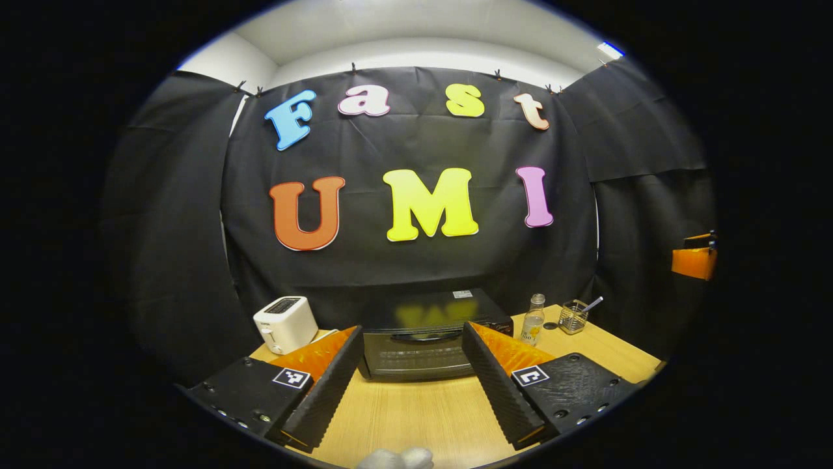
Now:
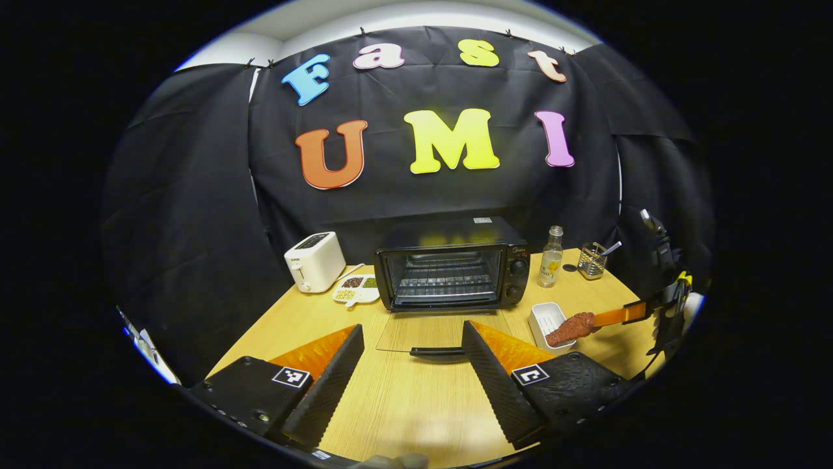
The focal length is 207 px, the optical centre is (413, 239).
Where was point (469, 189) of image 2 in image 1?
[447, 257]
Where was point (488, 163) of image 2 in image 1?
[467, 230]
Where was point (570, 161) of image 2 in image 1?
[549, 220]
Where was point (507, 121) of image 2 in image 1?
[487, 181]
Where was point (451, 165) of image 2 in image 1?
[429, 233]
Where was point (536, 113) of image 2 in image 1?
[517, 170]
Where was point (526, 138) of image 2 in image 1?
[506, 199]
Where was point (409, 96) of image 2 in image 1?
[390, 151]
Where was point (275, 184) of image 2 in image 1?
[247, 235]
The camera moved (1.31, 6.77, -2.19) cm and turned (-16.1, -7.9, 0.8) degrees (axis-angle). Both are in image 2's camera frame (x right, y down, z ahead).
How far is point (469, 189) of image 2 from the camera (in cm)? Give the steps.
In image 1: (447, 257)
Lens distortion: too large to triangulate
Estimated depth ≈ 68.7 cm
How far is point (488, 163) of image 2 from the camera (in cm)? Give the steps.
In image 1: (467, 230)
Lens distortion: too large to triangulate
Estimated depth ≈ 65.9 cm
